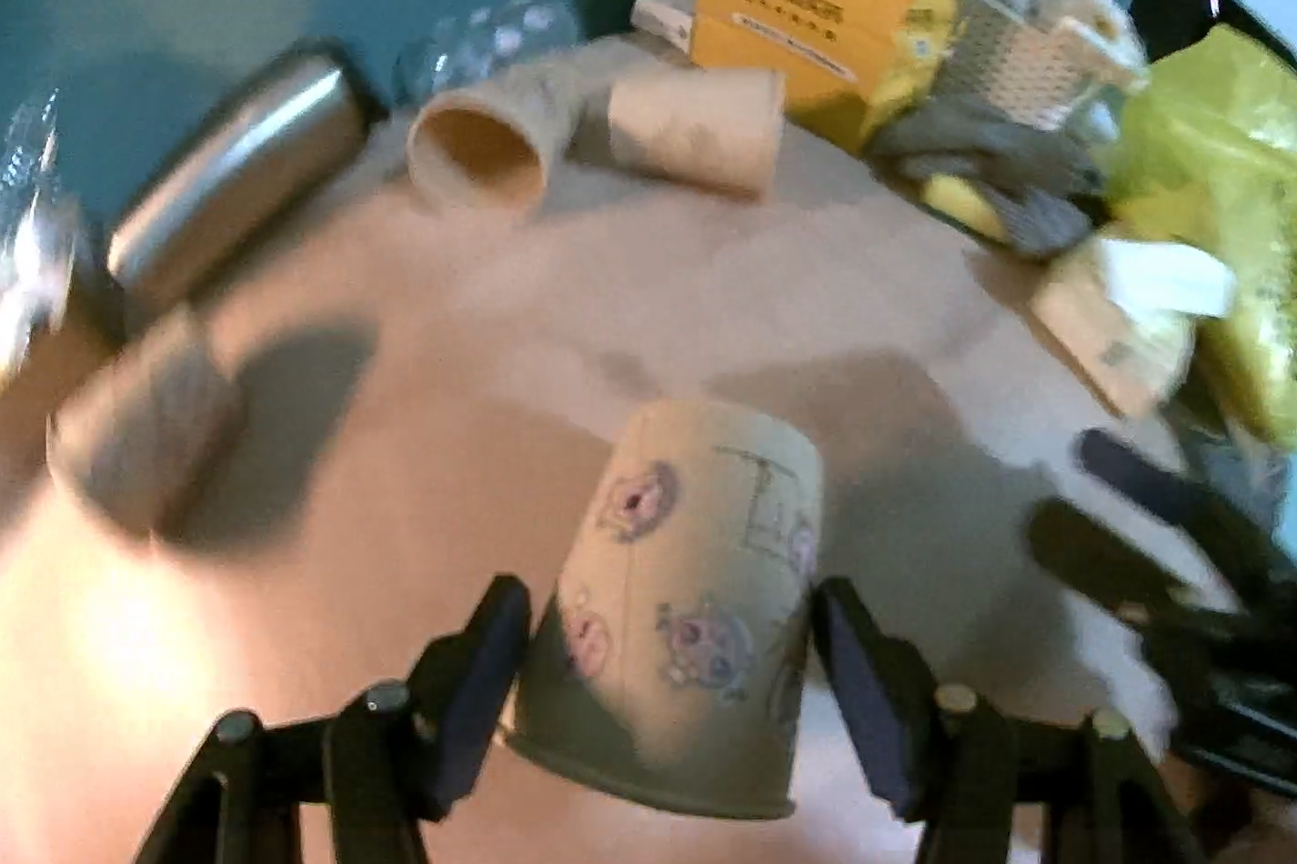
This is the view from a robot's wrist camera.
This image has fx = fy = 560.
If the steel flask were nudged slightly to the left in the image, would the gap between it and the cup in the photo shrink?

No

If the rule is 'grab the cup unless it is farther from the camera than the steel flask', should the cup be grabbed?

Yes

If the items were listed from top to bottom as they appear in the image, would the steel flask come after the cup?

No

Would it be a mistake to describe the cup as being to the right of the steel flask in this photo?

No

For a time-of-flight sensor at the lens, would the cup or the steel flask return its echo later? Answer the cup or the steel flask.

The steel flask

